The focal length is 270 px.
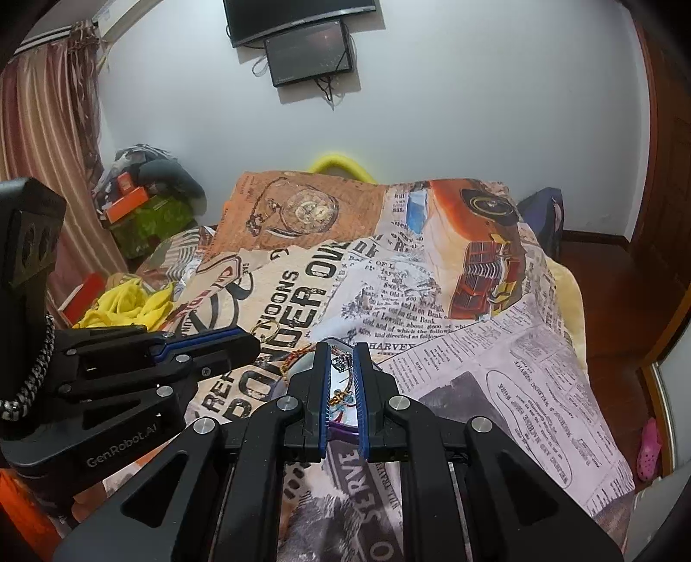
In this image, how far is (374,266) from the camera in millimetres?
351

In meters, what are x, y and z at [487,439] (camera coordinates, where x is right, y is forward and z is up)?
(0.042, 0.057, -0.043)

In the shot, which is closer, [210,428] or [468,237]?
[210,428]

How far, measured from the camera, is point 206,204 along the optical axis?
62.88 inches

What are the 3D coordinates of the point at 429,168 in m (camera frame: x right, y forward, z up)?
(0.477, 1.222, 0.603)

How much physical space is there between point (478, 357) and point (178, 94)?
6.169 feet

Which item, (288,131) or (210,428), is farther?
(288,131)

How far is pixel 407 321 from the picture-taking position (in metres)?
0.29

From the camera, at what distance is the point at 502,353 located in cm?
21.7

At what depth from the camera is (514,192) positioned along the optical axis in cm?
116.4

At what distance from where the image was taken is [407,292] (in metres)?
0.32

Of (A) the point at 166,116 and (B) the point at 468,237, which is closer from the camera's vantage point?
(B) the point at 468,237

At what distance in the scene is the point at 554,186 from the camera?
3.476ft

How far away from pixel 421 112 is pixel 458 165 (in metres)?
0.33

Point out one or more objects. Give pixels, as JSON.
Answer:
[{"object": "small silvery charm", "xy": [340, 362]}]

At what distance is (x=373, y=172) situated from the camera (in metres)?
1.30

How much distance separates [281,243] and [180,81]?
152.6cm

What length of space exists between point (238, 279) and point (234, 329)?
233 mm
